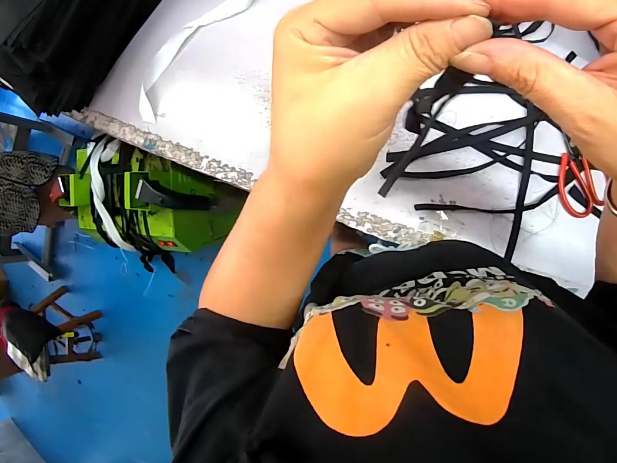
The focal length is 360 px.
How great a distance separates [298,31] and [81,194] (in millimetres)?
1061

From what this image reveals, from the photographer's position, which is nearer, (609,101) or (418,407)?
(609,101)

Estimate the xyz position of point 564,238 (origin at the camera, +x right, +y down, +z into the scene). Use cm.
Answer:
(38.1, 1.9, 44.5)

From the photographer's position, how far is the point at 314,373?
8.23 inches

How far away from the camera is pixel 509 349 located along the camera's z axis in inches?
7.33

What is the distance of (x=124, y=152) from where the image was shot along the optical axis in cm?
93.2

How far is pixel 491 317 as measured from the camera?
20.7 centimetres

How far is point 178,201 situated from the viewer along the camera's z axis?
31.48 inches

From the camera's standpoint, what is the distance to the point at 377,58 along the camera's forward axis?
125 millimetres

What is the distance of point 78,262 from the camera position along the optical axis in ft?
5.79

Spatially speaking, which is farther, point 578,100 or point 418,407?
point 418,407

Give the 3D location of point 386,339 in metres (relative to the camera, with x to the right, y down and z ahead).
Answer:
(0.045, 0.067, 0.211)

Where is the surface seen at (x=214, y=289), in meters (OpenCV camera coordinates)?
(-0.078, 0.048, 0.288)

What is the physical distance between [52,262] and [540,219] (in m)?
2.43

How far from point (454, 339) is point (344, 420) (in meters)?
0.09

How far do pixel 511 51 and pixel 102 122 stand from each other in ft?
2.41

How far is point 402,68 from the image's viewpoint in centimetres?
12.2

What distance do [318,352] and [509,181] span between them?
0.40m

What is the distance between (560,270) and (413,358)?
0.41m

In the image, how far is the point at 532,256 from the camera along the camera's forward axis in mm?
459
